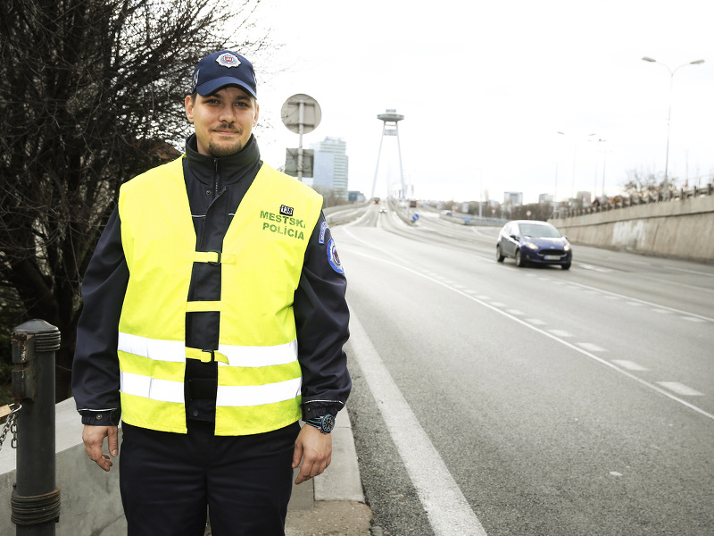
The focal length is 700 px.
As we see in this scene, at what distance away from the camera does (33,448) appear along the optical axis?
229 centimetres

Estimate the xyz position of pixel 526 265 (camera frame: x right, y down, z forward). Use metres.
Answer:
(5.77, -0.08, 23.92)

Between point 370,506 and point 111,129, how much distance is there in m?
5.39

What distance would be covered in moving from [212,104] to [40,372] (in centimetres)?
103

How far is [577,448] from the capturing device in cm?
515

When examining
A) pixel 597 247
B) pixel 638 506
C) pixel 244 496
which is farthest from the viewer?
pixel 597 247

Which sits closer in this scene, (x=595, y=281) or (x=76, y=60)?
(x=76, y=60)

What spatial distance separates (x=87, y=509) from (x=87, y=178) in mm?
5610

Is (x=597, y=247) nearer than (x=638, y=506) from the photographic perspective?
No

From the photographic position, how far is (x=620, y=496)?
4.22 m

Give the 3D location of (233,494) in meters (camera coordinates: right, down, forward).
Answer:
(-0.37, 0.69, 2.14)

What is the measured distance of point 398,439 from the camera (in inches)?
211

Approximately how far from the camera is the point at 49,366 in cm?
230

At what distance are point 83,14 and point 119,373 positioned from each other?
591 centimetres

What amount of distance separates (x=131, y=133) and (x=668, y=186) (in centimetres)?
3585

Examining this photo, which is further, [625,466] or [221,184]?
[625,466]

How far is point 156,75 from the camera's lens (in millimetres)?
7786

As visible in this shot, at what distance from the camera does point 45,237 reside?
768 cm

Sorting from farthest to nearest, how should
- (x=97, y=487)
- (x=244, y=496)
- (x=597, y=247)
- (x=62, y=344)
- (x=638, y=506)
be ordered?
(x=597, y=247) → (x=62, y=344) → (x=638, y=506) → (x=97, y=487) → (x=244, y=496)

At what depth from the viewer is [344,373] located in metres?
2.31

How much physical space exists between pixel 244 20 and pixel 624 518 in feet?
23.3

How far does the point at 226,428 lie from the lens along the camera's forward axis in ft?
6.96

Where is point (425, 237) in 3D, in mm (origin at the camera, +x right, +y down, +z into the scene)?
(4851, -2185, 49874)
